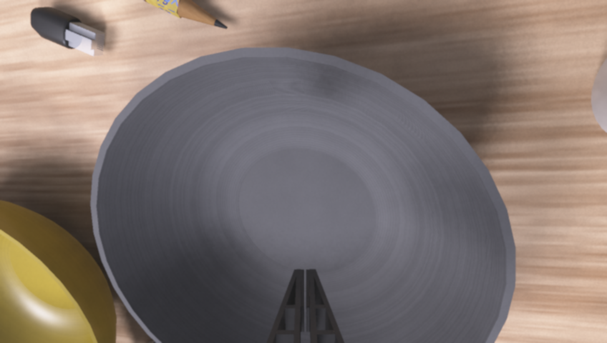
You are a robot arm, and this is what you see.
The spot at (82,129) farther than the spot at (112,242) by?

~40 mm.

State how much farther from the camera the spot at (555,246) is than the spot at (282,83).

~30 mm.

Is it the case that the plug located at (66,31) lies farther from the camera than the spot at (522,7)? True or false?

True.

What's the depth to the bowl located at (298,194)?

~193 mm.

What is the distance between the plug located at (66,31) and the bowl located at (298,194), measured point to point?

~142 mm.

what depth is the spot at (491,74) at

~154 mm.

